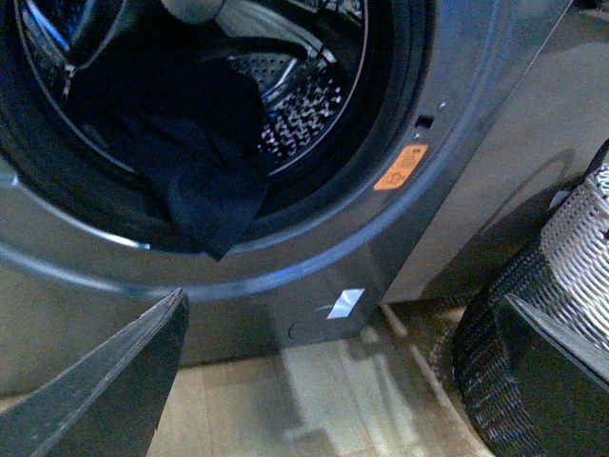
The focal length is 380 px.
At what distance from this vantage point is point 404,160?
42.7cm

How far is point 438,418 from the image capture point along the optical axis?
0.70 meters

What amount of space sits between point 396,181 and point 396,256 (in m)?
0.15

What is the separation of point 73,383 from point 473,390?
765mm

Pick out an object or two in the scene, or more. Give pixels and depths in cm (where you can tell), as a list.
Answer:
- two-tone woven basket (571, 287): 51.0 cm
- wooden floor (314, 401): 66.3 cm
- clothes (191, 162)

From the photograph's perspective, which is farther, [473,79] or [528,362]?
[473,79]

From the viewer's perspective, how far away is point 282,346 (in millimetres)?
682

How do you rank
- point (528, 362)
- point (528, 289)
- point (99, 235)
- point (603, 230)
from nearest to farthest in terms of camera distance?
point (528, 362), point (99, 235), point (603, 230), point (528, 289)

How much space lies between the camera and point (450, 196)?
50.5 centimetres

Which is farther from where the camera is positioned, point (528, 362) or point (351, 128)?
point (351, 128)

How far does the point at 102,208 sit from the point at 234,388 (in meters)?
0.41

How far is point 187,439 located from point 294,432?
168mm

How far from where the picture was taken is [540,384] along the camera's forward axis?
0.08 m

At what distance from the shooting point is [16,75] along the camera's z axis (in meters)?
0.29

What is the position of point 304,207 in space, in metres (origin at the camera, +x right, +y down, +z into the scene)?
(0.001, -0.033, 0.467)

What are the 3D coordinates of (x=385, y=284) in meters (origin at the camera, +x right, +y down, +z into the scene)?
(0.133, 0.082, 0.620)

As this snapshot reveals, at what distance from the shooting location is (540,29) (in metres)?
0.34

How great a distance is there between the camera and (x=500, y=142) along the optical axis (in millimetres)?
451
